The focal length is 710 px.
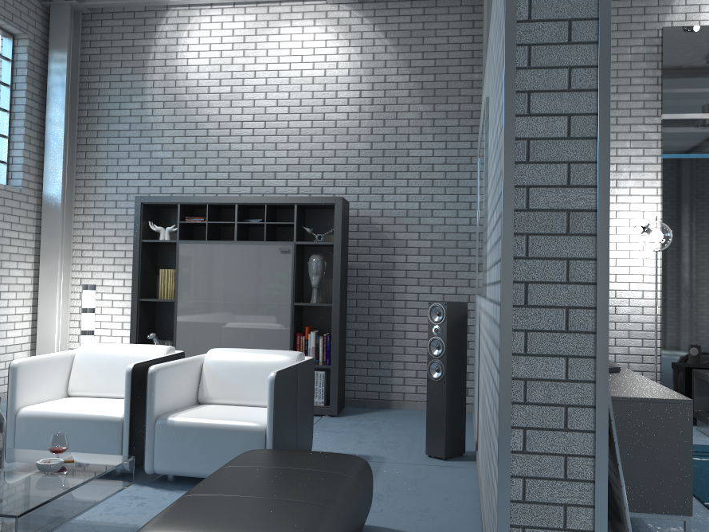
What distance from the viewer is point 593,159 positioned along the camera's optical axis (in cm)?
209

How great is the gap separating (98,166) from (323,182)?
2.34 meters

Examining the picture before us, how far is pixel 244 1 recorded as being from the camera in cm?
682

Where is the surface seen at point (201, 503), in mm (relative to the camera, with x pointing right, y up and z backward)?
(-548, -849, -2533)

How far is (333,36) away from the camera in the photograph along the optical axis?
685cm

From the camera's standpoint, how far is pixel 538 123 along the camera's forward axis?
6.95ft

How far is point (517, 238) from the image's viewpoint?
6.95ft

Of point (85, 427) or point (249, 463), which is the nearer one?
point (249, 463)

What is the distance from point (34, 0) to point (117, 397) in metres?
4.42

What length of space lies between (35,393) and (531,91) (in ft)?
11.6

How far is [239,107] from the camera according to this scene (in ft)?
22.9

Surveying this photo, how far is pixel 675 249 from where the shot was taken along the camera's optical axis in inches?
243

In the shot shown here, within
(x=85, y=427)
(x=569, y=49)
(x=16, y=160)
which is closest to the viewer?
(x=569, y=49)

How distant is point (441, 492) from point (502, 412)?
2022mm

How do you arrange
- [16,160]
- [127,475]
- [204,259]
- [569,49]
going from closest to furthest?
[569,49]
[127,475]
[204,259]
[16,160]

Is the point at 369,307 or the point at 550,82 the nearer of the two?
the point at 550,82

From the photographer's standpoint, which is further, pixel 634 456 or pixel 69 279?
pixel 69 279

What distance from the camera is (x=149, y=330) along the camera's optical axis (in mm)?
6667

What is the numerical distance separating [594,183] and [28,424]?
348 cm

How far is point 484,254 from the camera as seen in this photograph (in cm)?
356

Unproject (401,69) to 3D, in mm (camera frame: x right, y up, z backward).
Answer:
(453, 1879, -6736)

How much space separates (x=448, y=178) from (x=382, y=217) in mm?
717

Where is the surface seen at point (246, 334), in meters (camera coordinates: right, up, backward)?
(-0.96, -0.60, -6.27)
